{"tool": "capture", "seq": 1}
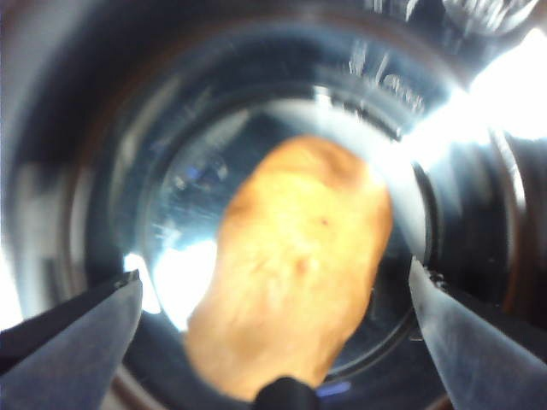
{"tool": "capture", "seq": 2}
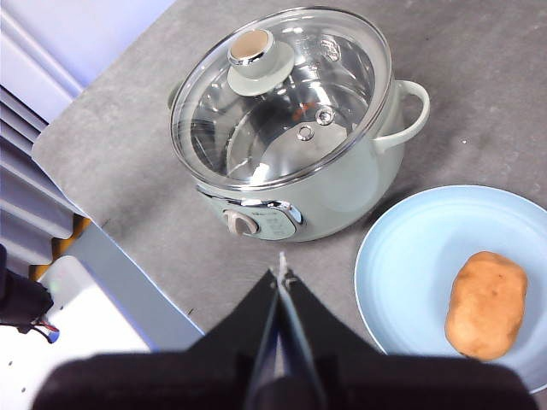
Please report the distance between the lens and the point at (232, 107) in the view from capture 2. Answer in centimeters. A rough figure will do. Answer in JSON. {"estimate_cm": 47}
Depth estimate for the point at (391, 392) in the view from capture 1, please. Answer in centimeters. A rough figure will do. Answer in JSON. {"estimate_cm": 17}
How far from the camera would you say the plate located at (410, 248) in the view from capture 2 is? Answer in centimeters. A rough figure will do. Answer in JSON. {"estimate_cm": 40}
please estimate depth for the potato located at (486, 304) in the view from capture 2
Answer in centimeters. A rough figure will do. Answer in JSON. {"estimate_cm": 31}
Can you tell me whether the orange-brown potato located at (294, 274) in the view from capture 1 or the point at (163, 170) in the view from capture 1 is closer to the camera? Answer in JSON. {"estimate": "orange-brown potato located at (294, 274) in the view from capture 1"}
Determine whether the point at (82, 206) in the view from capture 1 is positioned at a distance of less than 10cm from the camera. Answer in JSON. {"estimate": false}
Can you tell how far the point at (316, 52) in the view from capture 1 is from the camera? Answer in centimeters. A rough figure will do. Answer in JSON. {"estimate_cm": 16}
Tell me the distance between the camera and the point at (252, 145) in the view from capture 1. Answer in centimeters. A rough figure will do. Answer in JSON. {"estimate_cm": 18}
